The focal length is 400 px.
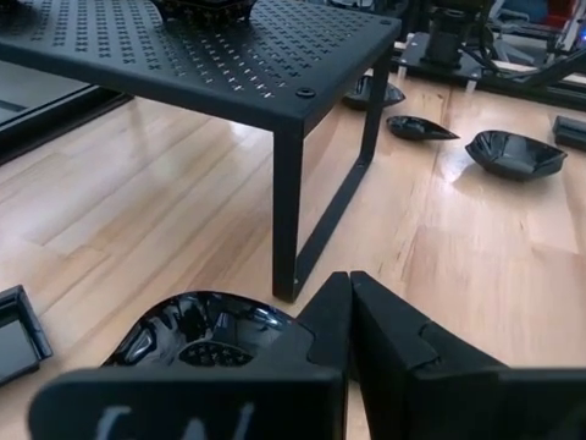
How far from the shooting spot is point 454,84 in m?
0.606

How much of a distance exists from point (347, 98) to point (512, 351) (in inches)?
14.31

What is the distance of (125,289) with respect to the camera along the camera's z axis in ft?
0.891

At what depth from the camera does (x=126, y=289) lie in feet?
0.891

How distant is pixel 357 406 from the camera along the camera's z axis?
21.3 cm

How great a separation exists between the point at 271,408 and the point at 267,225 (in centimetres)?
29.5

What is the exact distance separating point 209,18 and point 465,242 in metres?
0.260

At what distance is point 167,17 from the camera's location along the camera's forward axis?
0.923ft

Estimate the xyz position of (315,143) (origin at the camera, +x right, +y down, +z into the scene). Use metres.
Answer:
(0.026, -0.085, 0.442)

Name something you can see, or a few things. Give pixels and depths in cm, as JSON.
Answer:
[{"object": "rounded plate", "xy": [203, 333], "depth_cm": 20.9}]

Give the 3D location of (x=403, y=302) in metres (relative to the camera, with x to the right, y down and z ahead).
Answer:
(0.023, 0.017, 0.081)

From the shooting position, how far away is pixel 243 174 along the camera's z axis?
0.386 metres

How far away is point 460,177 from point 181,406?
414 mm

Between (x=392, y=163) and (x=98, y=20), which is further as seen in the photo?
(x=392, y=163)

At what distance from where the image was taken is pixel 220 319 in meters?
0.207

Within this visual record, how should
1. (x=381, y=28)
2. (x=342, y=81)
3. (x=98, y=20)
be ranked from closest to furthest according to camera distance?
(x=342, y=81) → (x=98, y=20) → (x=381, y=28)

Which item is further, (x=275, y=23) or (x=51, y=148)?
(x=51, y=148)

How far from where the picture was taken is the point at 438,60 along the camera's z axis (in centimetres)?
60.5
